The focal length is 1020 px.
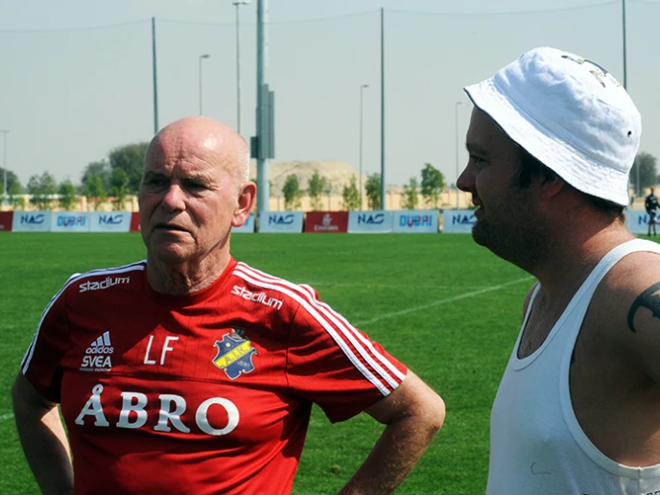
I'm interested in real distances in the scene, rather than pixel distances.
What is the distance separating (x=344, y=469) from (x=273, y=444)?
3.62 m

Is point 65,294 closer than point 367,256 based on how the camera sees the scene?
Yes

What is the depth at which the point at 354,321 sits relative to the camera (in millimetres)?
13425

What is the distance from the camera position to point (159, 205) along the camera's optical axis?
3.13 meters

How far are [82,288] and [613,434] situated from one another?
1.84 metres

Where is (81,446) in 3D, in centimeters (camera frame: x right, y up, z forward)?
(-76, -61, 310)

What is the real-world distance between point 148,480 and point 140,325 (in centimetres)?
47

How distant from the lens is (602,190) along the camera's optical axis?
2263 mm

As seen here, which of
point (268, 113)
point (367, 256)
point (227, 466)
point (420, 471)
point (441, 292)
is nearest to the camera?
point (227, 466)

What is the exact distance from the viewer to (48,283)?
18740 mm

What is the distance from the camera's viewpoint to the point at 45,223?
154 ft

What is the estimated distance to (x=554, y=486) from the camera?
215cm

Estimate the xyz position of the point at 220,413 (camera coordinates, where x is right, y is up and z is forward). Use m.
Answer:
(-0.32, -0.49, 3.02)

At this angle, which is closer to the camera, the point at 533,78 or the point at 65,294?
the point at 533,78

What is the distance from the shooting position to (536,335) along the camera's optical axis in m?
2.35

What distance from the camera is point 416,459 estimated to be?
3.21 meters

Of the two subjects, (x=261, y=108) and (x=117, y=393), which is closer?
(x=117, y=393)

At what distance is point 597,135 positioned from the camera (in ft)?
7.35

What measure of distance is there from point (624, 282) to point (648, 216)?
38.1 metres

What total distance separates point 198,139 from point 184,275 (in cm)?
42

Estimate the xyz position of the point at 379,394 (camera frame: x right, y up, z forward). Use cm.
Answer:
(15, -45, 314)

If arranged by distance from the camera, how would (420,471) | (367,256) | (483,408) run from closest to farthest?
(420,471) < (483,408) < (367,256)

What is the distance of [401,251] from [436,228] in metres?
14.3
